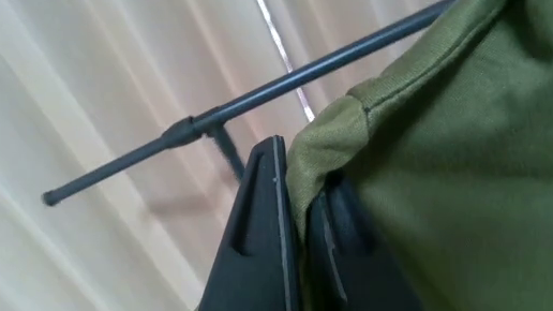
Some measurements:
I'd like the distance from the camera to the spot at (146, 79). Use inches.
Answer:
22.9 inches
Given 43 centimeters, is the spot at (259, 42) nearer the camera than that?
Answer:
no
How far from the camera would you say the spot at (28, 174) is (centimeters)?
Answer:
63.0 centimeters
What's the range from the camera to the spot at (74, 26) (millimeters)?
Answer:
544 millimeters
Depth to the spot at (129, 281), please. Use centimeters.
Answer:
74.2 centimeters
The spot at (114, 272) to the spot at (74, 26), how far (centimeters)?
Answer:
49.3 centimeters
